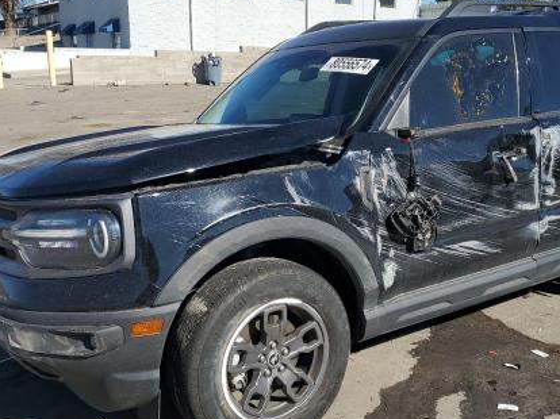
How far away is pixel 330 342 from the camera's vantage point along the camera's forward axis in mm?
3095

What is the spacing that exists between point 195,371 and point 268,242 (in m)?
0.65

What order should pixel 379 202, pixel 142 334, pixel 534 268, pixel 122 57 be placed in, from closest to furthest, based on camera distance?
pixel 142 334, pixel 379 202, pixel 534 268, pixel 122 57

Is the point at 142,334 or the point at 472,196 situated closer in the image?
the point at 142,334

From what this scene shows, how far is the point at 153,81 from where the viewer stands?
29885mm

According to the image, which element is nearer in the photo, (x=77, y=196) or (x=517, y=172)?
(x=77, y=196)

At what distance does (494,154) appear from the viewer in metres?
3.61

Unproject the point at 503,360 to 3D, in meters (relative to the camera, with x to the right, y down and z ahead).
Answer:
(1.31, 0.88, 3.87)

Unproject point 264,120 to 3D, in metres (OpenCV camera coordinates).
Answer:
(-0.08, -0.49, 3.82)

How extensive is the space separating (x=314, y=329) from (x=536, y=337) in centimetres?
185

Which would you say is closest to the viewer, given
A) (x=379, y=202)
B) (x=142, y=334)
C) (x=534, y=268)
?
(x=142, y=334)

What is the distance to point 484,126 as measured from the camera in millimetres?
3607

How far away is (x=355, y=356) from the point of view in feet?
13.1

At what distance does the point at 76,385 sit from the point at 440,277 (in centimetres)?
183

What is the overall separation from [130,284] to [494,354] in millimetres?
2326

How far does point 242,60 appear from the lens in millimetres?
33309

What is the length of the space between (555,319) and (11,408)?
11.0 feet

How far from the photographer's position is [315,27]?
460 cm

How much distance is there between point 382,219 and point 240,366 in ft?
3.13

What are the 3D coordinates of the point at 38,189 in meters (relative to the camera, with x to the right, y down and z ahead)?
(-0.97, -0.08, 2.84)

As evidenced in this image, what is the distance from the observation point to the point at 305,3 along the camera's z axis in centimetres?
4039

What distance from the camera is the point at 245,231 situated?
2.81 m

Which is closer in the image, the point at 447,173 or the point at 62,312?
the point at 62,312
